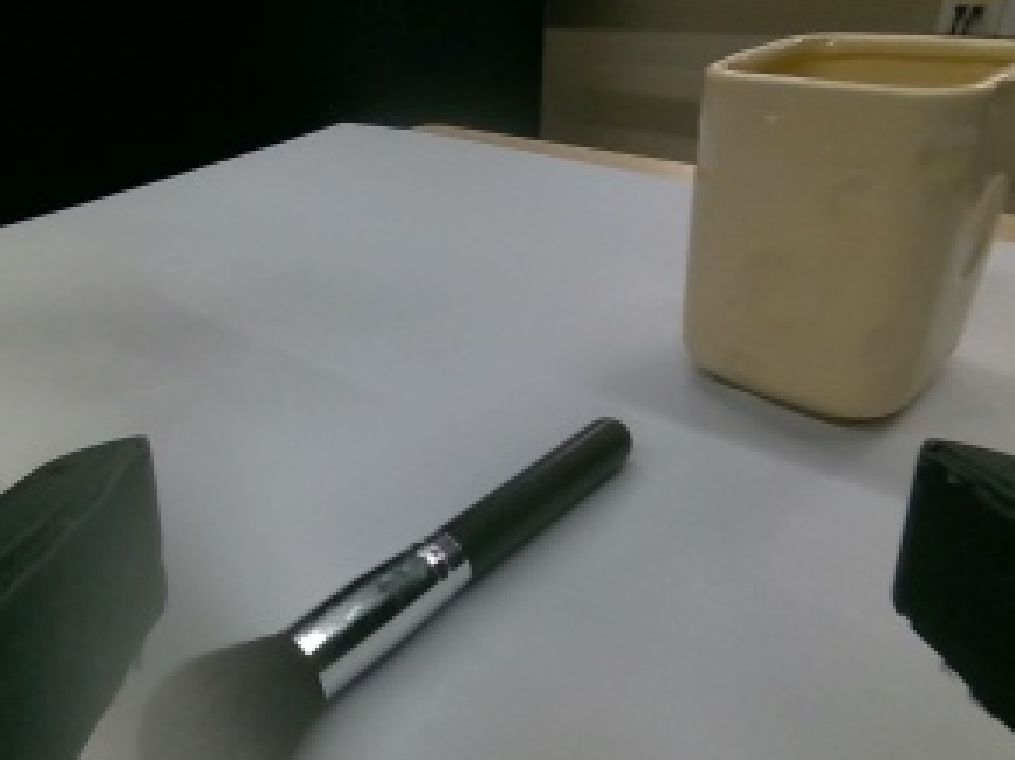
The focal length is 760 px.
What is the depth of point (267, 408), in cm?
29.6
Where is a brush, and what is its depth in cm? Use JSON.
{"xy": [232, 709], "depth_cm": 16.4}
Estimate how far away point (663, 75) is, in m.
1.52
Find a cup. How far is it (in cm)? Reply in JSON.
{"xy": [862, 124], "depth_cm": 20.4}
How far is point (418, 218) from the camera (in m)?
0.46
